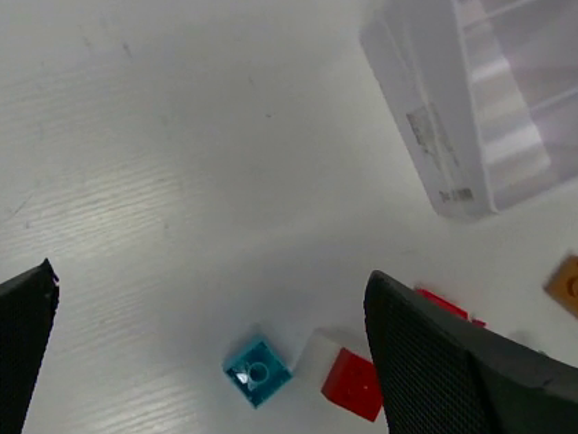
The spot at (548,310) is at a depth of 0.39 meters.
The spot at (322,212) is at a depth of 0.37 meters.
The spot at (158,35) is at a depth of 0.35 meters.
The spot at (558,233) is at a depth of 0.40 meters.
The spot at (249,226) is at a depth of 0.36 meters.
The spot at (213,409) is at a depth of 0.35 meters.
